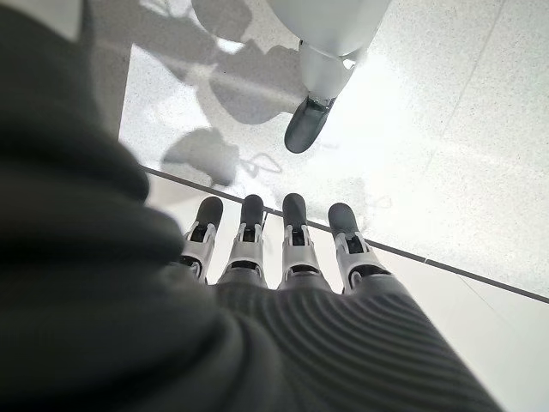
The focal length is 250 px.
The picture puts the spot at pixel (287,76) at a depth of 52 centimeters.
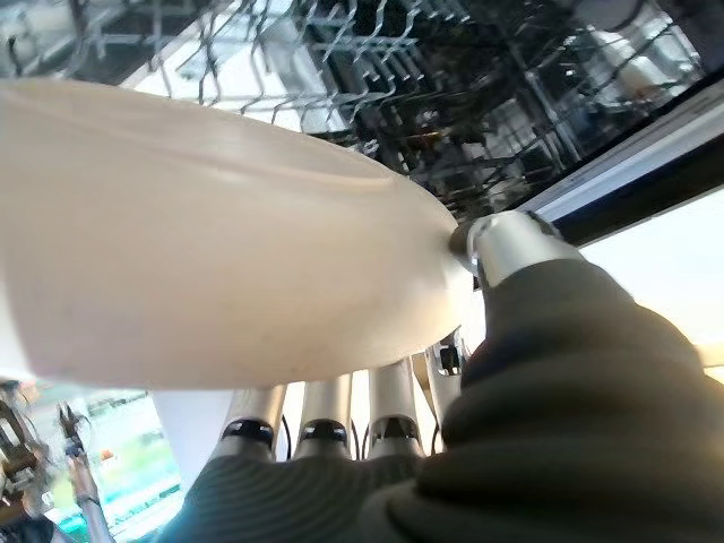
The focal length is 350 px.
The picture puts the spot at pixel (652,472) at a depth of 4 centimeters.
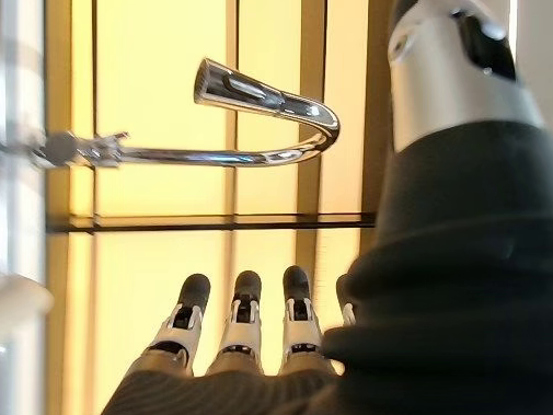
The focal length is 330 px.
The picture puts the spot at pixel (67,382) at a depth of 53 centimeters.
